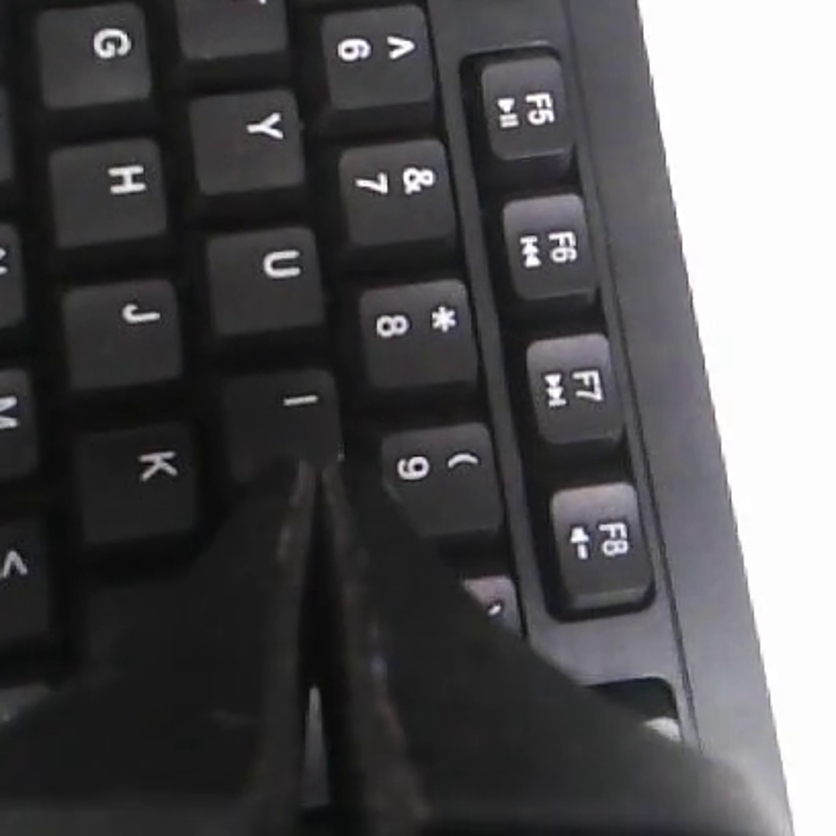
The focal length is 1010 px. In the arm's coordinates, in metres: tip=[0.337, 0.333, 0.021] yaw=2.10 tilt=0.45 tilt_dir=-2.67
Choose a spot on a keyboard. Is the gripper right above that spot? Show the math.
Keyboard: at (121, 181)
Going straight down, the gripper lands at: (312, 575)
Error right in the image ~ -0.025 m
Error up in the image ~ 0.050 m
Image right, in the arm's axes = (cos(yaw), sin(yaw)) = (cos(2.10), sin(2.10)) = (-0.505, 0.863)
Image up, in the arm's axes = (-sin(yaw), cos(yaw)) = (-0.863, -0.505)
Move = error right * image right + error up * image up = -0.025 * (-0.505, 0.863) + 0.050 * (-0.863, -0.505) = (-0.031, -0.047) m
New position = tip + move = (0.337, 0.333) + (-0.031, -0.047) = (0.306, 0.286) m
Distance to move = sqrt((-0.031)**2 + (-0.047)**2) = 0.056 m
Lined up (within 0.02 m)? 0.056 >= 0.02, so no
